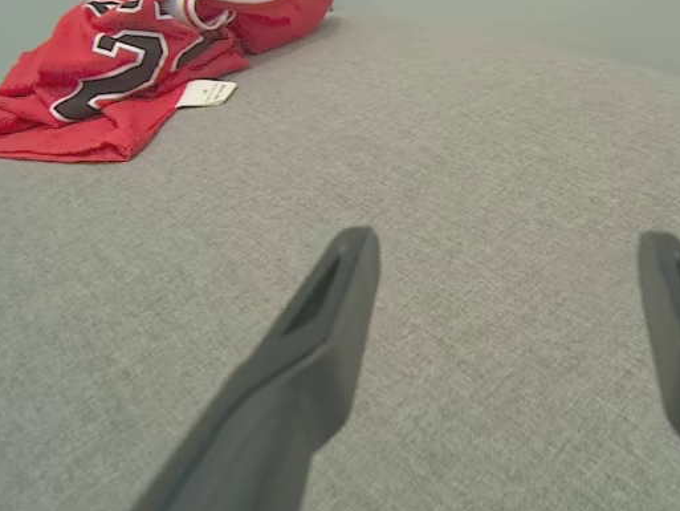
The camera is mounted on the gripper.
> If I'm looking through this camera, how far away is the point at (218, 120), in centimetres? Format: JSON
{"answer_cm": 38.9}
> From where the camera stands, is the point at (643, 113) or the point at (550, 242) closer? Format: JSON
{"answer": "point at (550, 242)"}
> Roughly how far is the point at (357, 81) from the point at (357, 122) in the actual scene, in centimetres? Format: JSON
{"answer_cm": 5.8}
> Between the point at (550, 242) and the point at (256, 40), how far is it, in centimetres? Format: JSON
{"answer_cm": 30.5}
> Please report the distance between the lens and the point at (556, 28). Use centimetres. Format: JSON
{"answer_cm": 69.5}
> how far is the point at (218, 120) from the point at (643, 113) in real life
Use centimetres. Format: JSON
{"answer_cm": 23.5}
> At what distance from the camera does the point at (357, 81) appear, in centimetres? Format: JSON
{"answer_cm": 38.9}
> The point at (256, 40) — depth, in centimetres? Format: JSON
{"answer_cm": 46.4}
